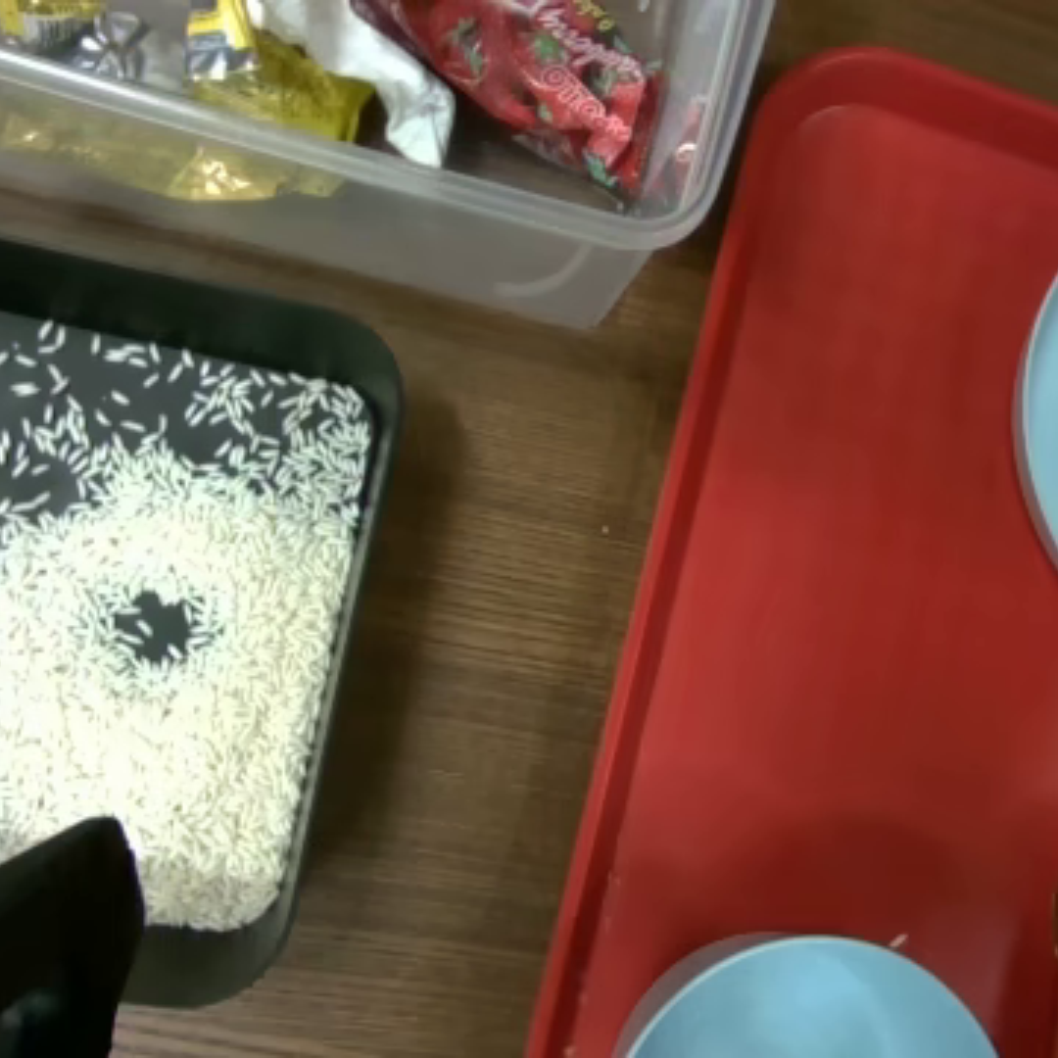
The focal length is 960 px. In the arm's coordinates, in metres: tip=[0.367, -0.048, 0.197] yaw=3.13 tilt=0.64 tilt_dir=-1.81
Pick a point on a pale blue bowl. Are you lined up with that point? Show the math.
Pale blue bowl: at (771, 997)
Where the gripper would land if lowered vertically: (492, 745)
Error right in the picture ≈ 0.088 m
Error up in the picture ≈ -0.076 m
Picture right, in the arm's axes = (cos(yaw), sin(yaw)) = (cos(3.13), sin(3.13)) = (-1.000, 0.012)
Picture up, in the arm's axes = (-sin(yaw), cos(yaw)) = (-0.012, -1.000)
Move = error right × picture right + error up × picture up = 0.088 × (-1.000, 0.012) + (-0.076) × (-0.012, -1.000) = (-0.087, 0.077) m
Target = tip + move = (0.367, -0.048) + (-0.087, 0.077) = (0.280, 0.029) m
Length of the move = √((-0.087)² + 0.077²) = 0.116 m
Lined up (within 0.02 m)? 0.116 ≥ 0.02, so no
